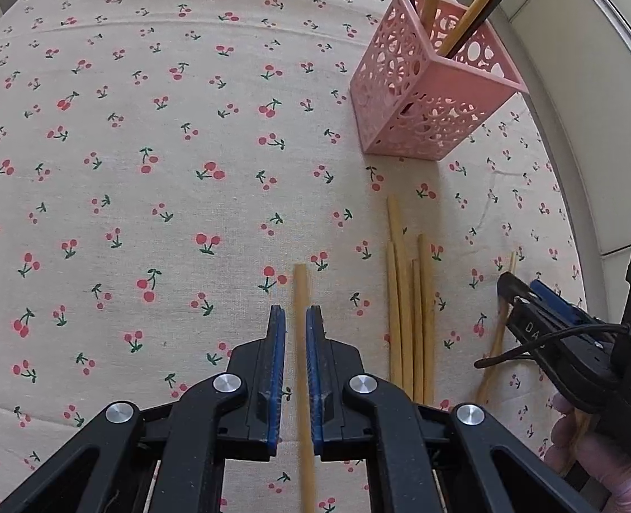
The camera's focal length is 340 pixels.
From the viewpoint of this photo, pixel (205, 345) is 17.8 cm away.
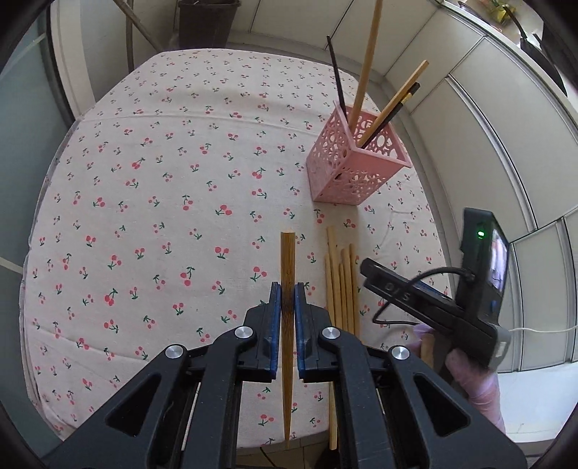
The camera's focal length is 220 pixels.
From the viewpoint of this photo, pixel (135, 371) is 14.4 cm away.
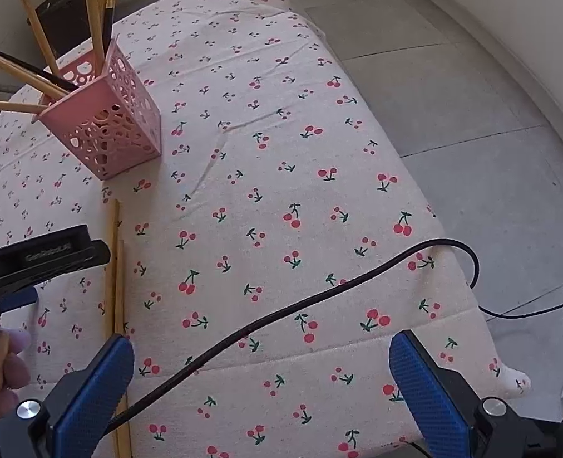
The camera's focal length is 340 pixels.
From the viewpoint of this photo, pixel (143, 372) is 20.9 cm away.
